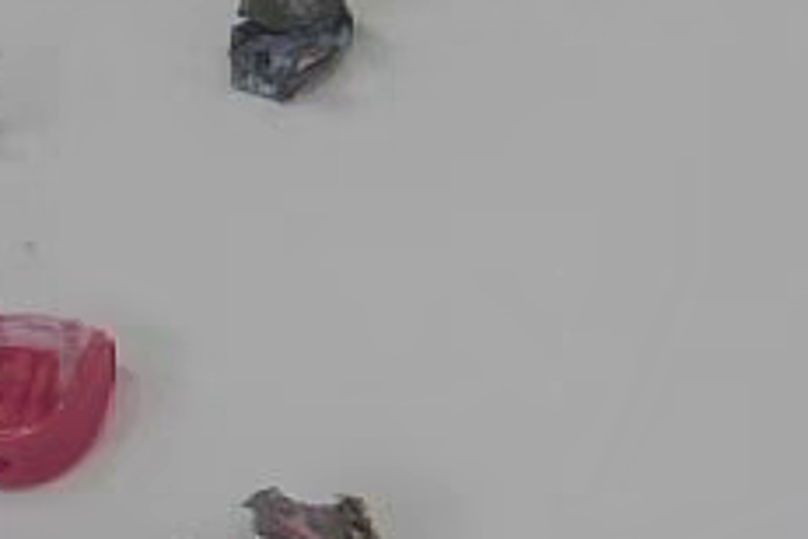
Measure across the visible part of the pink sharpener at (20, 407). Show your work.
True size ≈ 4.0 cm
Endpoints: (20, 316), (20, 488)
Size in the image = 488 - 316 = 172 px
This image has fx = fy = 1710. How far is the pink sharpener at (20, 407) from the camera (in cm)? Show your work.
Depth = focal length · true size / size in the image = 1710 · 4.0 / 172 = 39.8 cm
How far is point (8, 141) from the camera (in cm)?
45.9
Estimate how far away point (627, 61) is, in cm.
48.1
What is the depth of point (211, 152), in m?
0.457
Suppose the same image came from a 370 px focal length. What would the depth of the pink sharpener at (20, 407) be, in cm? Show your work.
Depth = focal length · true size / size in the image = 370 · 4.0 / 172 = 8.6 cm
